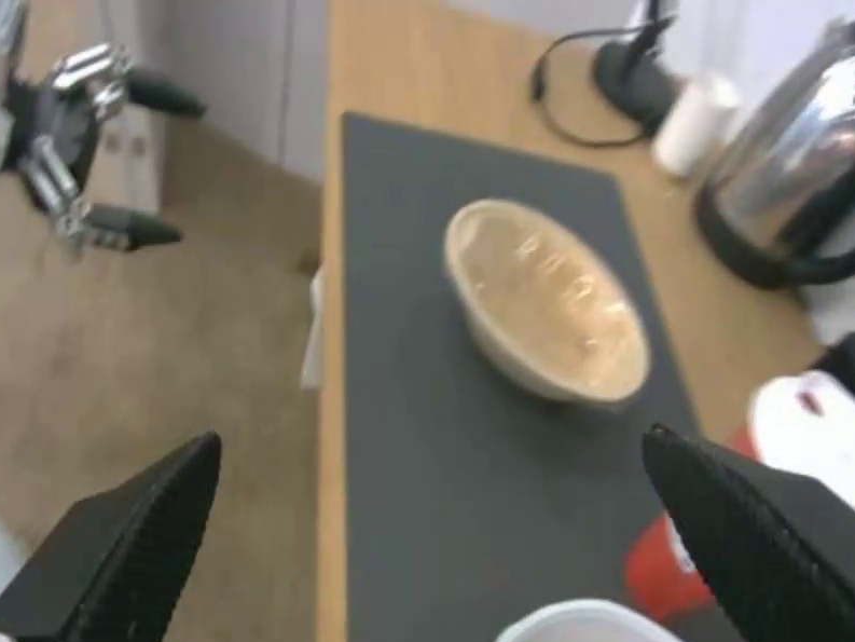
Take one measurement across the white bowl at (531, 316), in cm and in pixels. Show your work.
Physical size ≈ 14.4 cm
Opposite edges: (489, 359), (594, 254)
Apparent size = √((594 - 489)² + (359 - 254)²) = 148 px
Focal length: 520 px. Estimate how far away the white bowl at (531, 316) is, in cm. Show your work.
Depth = focal length × physical size / apparent size = 520 × 14.4 / 148 = 50.6 cm
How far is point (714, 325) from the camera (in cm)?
66.2
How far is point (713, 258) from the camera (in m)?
0.727
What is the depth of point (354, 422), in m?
0.469
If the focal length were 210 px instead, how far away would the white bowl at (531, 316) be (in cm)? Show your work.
Depth = focal length × physical size / apparent size = 210 × 14.4 / 148 = 20.4 cm
